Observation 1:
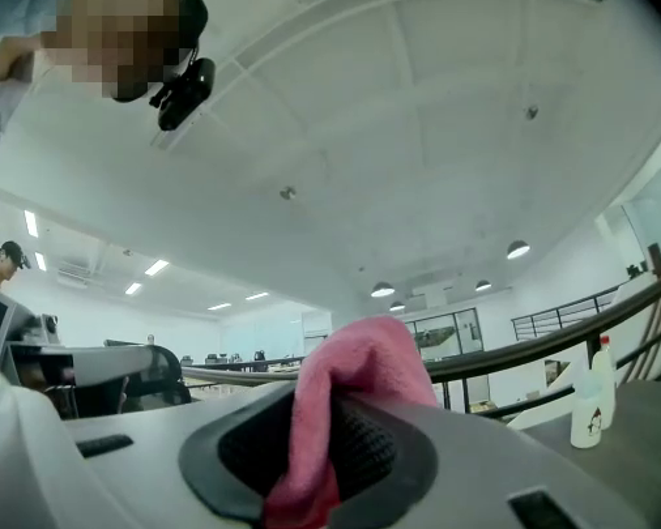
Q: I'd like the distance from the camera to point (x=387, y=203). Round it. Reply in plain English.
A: Roughly 348cm.
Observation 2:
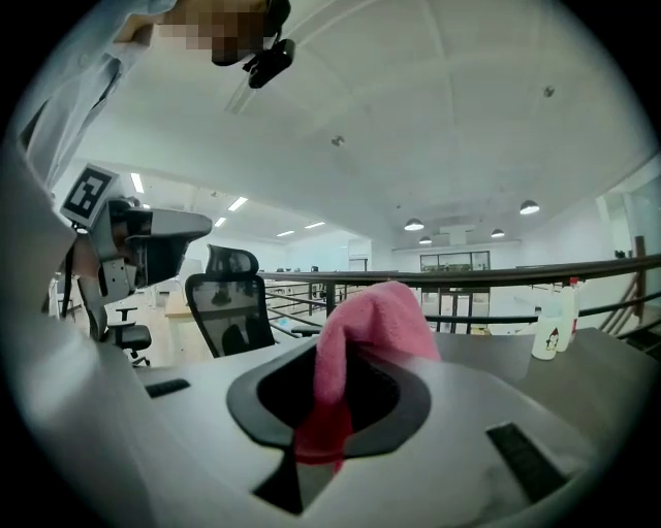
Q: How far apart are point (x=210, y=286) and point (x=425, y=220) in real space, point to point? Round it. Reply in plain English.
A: They're about 662cm apart.
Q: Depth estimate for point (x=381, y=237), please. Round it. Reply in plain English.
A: Approximately 545cm.
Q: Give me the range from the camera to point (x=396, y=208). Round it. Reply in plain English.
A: About 472cm from the camera.
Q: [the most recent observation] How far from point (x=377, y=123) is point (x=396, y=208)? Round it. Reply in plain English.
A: Estimated: 302cm.
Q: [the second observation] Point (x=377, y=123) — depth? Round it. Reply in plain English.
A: Depth: 209cm.
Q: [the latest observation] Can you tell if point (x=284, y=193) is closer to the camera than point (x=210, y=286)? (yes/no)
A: No.
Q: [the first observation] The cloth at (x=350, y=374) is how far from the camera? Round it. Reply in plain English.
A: I'd say 9cm.
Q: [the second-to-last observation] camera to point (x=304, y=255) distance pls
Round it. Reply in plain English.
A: Approximately 408cm.
